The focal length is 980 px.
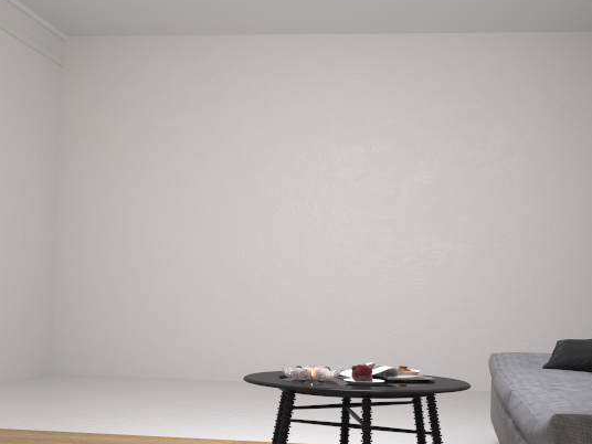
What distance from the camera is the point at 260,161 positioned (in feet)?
29.8

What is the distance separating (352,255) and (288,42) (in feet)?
6.77

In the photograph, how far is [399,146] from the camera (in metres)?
8.91

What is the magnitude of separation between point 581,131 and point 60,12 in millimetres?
4702

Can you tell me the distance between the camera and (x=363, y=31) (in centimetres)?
896

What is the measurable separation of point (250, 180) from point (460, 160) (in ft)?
6.31

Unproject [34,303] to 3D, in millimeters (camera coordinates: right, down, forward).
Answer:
(-2360, 735, 8833)

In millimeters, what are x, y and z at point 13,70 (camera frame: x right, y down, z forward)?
(-2391, -1283, 8377)

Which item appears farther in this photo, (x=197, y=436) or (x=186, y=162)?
(x=186, y=162)

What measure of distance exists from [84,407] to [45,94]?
11.6ft

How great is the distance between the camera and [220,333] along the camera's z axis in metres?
9.01

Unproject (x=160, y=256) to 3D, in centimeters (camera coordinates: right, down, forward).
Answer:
(-126, 33, 915)

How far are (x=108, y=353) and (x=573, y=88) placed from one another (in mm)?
4881

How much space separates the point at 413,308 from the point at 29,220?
138 inches

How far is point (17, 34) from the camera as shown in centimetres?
838

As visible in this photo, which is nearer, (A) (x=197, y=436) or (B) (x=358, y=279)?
(A) (x=197, y=436)

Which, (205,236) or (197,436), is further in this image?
(205,236)

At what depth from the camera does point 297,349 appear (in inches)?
350

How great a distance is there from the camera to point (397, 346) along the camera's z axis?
28.8 ft

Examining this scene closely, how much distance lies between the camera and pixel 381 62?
8998 mm

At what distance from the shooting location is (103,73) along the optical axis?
9376mm
